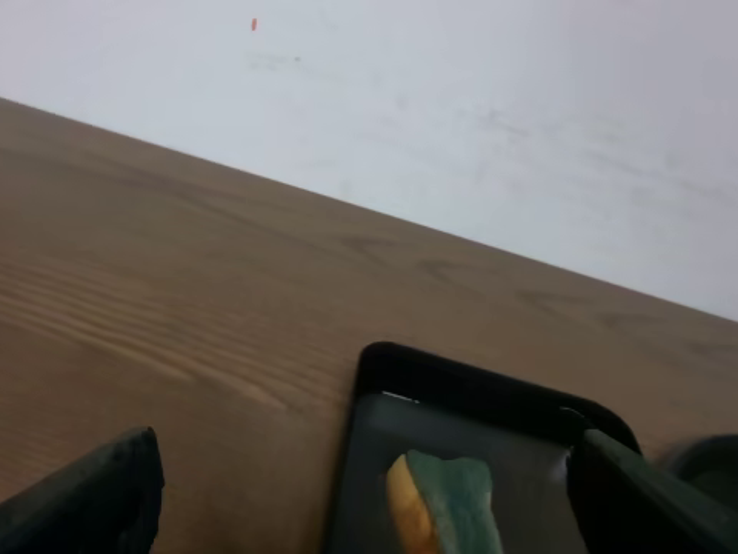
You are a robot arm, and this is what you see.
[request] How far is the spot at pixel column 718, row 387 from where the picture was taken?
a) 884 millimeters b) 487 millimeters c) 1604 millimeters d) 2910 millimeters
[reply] b
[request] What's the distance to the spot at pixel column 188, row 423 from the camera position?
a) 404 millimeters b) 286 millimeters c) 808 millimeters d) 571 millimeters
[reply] b
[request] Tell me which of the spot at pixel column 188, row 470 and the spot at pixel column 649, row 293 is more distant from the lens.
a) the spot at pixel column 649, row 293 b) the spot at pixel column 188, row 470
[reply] a
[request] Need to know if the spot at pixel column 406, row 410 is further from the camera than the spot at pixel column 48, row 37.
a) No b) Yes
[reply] a
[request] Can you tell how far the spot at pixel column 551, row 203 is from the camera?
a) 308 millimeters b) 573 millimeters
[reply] b
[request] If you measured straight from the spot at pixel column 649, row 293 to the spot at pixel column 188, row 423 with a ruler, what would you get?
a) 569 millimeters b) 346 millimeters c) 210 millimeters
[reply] a
